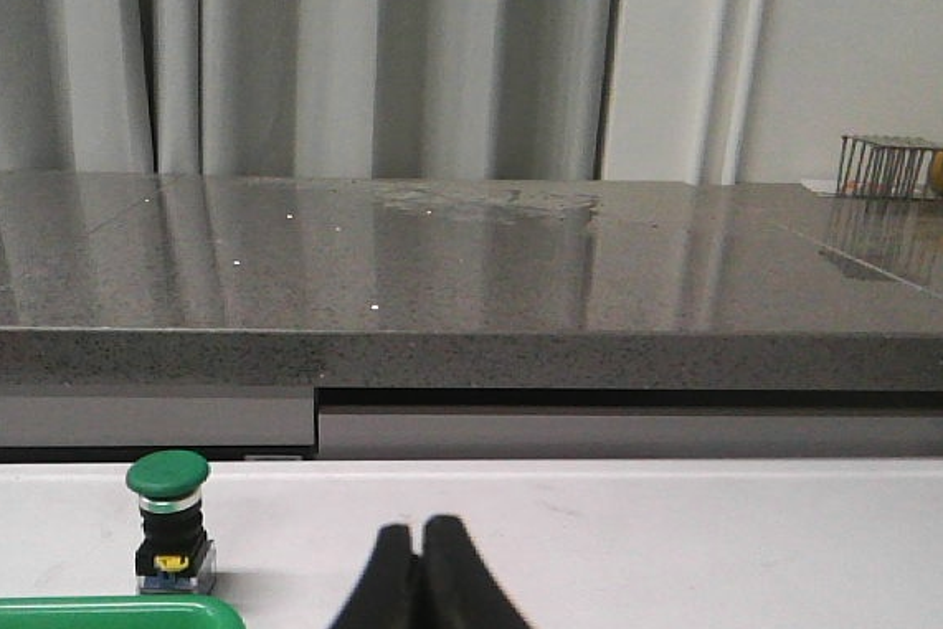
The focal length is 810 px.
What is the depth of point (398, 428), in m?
0.566
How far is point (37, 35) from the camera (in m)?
1.081
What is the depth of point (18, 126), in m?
1.111
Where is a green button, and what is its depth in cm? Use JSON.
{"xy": [170, 472], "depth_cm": 39.3}
